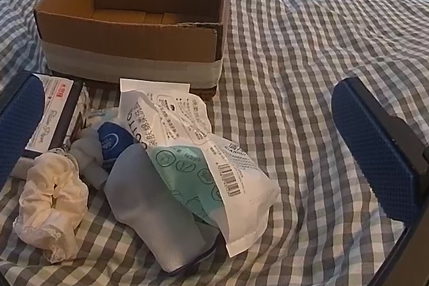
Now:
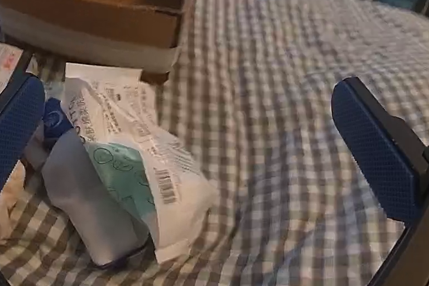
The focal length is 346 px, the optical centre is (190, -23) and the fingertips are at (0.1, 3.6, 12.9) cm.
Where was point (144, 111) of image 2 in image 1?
[198, 120]
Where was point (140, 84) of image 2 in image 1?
[191, 96]
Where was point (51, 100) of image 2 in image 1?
[106, 124]
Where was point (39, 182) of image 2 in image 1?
[102, 201]
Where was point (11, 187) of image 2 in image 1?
[74, 205]
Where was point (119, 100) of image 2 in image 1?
[173, 110]
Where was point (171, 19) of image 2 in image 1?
[212, 31]
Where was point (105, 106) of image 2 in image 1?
[162, 114]
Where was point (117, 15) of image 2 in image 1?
[160, 36]
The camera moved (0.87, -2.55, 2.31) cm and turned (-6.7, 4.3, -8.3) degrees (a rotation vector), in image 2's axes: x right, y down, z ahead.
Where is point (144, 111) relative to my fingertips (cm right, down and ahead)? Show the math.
Same point in image 1: (198, 120)
Lens distortion: large, but it mostly cancels out here
Corrected for the turn = (198, 120) rotated by (6.7, -4.3, 8.3) degrees = (155, 73)
Shift in y = 73 − 111 = -38 px
Pixels from centre = 73 − (-23) = 96 px
Depth = (focal length × move down − pixels from centre × move ahead) / shift = (346 × (-2.55) − 96 × 2.31) / (-38) = (-882.3 − 221.76) / (-38) = -1104.06 / (-38) = 29.1 cm
Right of the camera ≈ -4.1 cm
Down from the camera ≈ 12.0 cm
Offset = (right, down, depth) − fingertips = (-4.1, 12.0, 29.1) − (0.1, 3.6, 12.9) = (-4.2, 8.4, 16.2) cm
Would closing now pinch that exact spot? no
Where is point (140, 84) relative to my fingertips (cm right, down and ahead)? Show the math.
Same point in image 1: (191, 96)
Lens distortion: small
Corrected for the turn = (191, 96) rotated by (6.7, -4.3, 8.3) degrees = (152, 50)
Shift in y = 50 − 84 = -34 px
Pixels from centre = 50 − (-23) = 73 px
Depth = (focal length × move down − pixels from centre × move ahead) / shift = (346 × (-2.55) − 73 × 2.31) / (-34) = (-882.3 − 168.63) / (-34) = -1050.93 / (-34) = 30.9 cm
Right of the camera ≈ -4.6 cm
Down from the camera ≈ 10.0 cm
Offset = (right, down, depth) − fingertips = (-4.6, 10.0, 30.9) − (0.1, 3.6, 12.9) = (-4.7, 6.4, 18.0) cm
Would closing now pinch that exact spot? no
